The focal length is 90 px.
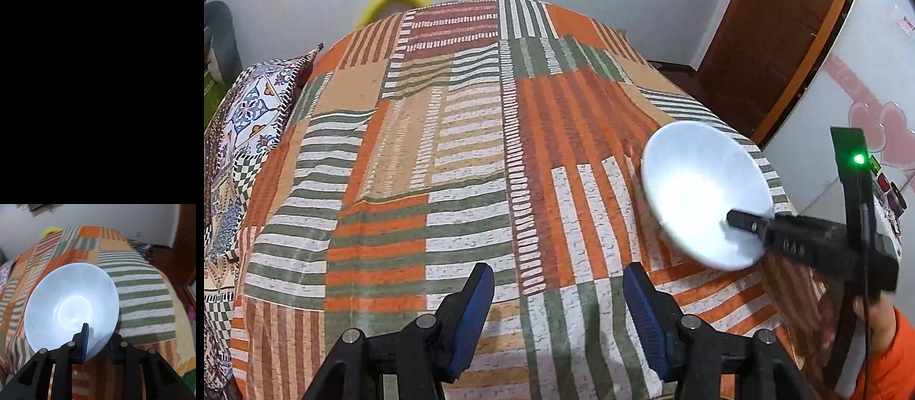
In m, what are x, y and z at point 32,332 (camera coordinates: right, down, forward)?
(-0.100, 0.047, 0.111)

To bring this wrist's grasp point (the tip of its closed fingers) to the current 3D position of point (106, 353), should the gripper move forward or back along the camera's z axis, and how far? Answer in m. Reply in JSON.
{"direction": "back", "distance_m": 0.022}

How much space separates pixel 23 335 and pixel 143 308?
0.231 m

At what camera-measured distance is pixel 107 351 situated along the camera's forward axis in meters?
0.108

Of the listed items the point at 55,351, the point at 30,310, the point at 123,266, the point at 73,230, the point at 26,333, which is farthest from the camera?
the point at 73,230

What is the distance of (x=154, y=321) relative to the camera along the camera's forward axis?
0.368 feet

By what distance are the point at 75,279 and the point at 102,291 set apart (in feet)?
0.170

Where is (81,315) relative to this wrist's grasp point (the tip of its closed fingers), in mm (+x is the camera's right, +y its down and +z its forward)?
(-24, -18, 14)

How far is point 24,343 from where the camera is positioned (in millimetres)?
134

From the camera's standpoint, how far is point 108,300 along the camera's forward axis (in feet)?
0.383

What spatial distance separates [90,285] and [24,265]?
0.517 m

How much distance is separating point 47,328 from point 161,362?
15.6cm

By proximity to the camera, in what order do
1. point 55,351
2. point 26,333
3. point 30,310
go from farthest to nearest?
1. point 30,310
2. point 26,333
3. point 55,351

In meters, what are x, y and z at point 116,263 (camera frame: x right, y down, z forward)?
(0.041, -0.086, 0.194)

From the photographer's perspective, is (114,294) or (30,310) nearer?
(114,294)

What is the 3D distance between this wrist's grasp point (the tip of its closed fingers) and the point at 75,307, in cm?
5.1

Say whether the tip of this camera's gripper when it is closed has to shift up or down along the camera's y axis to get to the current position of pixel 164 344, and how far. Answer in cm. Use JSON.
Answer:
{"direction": "down", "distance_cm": 1.9}

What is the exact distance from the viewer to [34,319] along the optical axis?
0.127m

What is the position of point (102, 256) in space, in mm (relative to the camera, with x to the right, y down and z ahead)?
(13, -131, 247)

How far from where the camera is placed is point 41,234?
833 mm

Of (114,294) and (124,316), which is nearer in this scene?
(114,294)

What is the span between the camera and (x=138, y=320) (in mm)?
119

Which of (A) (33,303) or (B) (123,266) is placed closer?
(A) (33,303)

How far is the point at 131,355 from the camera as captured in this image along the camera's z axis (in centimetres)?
6.0

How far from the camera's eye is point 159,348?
9.4 centimetres

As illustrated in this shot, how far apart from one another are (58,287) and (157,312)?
6.56 inches

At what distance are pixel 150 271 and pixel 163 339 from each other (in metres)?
0.129
